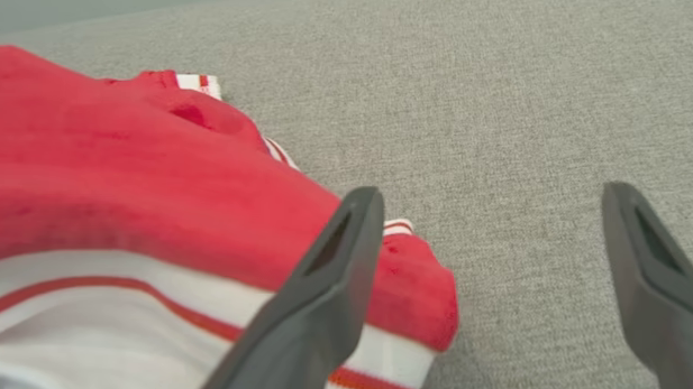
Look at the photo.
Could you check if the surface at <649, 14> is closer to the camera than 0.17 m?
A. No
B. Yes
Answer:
A.
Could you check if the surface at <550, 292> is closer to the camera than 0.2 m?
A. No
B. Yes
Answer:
B.
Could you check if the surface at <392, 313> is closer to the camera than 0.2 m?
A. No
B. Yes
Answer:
B.
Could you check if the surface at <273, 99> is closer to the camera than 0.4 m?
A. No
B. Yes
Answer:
B.
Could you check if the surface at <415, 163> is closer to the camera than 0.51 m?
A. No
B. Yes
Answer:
B.
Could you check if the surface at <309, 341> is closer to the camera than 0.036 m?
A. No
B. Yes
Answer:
A.
